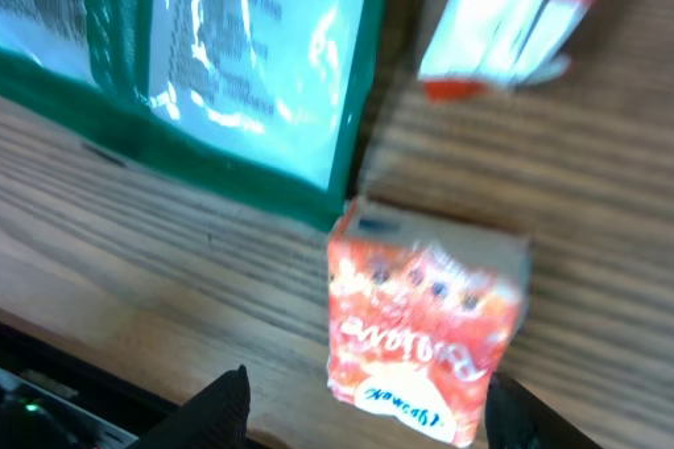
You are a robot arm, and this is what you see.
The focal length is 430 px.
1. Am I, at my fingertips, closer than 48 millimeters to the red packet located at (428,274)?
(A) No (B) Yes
(B) Yes
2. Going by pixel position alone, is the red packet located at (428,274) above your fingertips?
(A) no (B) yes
(B) yes
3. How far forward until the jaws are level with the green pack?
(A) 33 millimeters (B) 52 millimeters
(B) 52 millimeters
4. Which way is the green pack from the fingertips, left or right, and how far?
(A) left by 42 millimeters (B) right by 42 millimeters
(A) left by 42 millimeters
